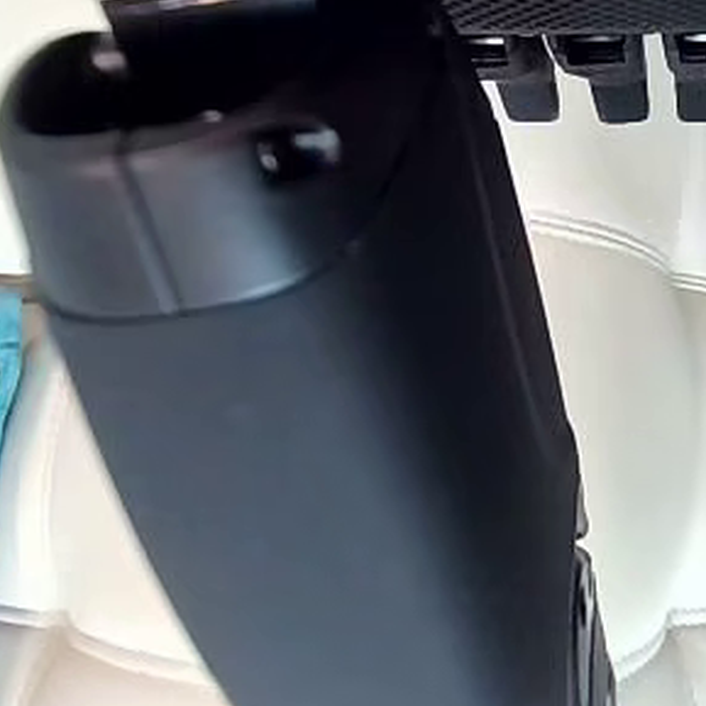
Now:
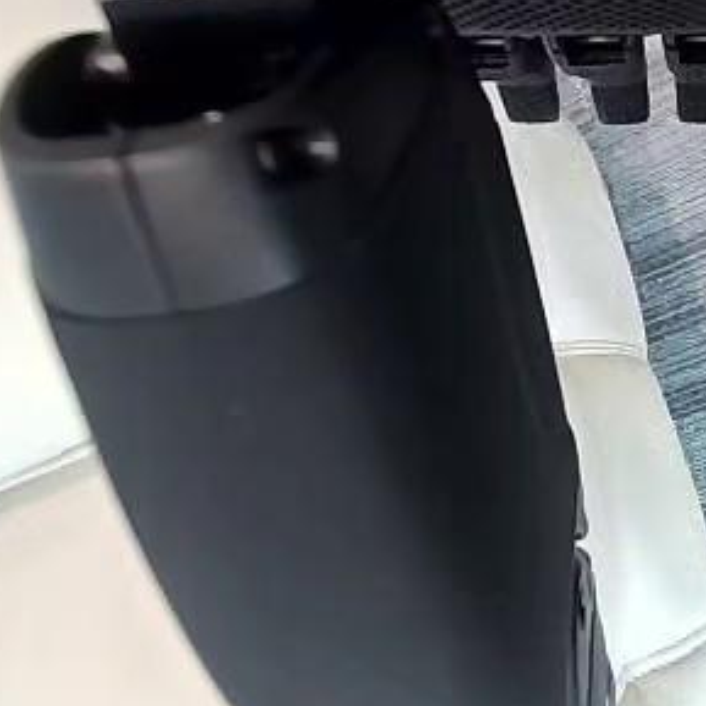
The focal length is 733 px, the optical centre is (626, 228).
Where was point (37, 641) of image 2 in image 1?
hidden
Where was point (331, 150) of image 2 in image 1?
on the gripper
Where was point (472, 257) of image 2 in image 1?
on the gripper
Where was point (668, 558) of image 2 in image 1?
out of view
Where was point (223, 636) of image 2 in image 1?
on the gripper
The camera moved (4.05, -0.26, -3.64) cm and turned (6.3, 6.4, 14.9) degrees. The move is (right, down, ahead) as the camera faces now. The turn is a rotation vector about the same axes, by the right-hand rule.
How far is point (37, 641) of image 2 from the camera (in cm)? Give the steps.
In image 1: hidden, so can't triangulate
Depth ≈ 35.0 cm
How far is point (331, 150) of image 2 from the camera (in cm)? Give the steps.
In image 1: it moves with the camera, so can't triangulate
Depth ≈ 4.4 cm
